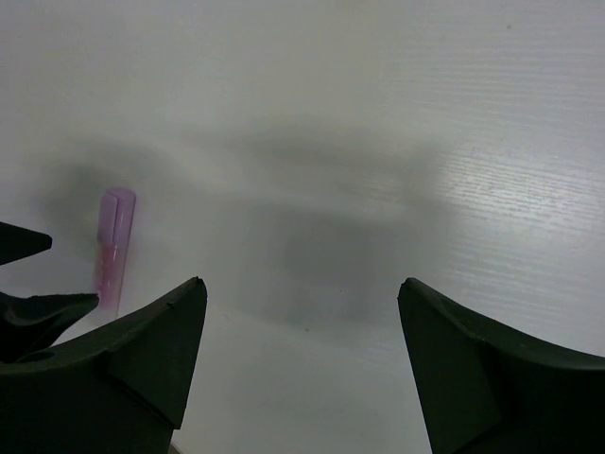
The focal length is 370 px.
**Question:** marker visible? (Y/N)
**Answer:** Y

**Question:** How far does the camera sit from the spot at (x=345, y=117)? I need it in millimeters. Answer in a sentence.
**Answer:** Relative to the camera, the spot at (x=345, y=117) sits at a depth of 241 mm.

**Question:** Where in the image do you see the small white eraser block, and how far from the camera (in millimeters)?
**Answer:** I don't see the small white eraser block anywhere in the frame.

